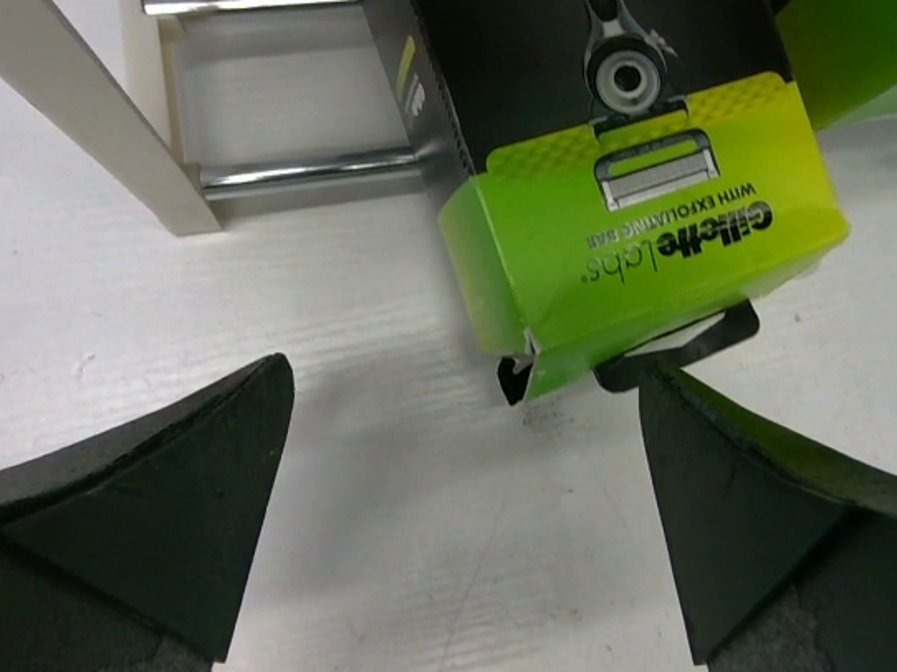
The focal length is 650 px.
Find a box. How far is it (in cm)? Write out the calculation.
Location: (580, 43)
Edges: (416, 149), (774, 25)
Apparent size = √((774 − 416)² + (149 − 25)²) = 379 px
True size ≈ 10.3 cm
Depth = focal length × true size / apparent size = 650 × 10.3 / 379 = 17.7 cm
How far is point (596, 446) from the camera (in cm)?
22.8
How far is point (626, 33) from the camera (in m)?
0.165
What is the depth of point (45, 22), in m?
0.102
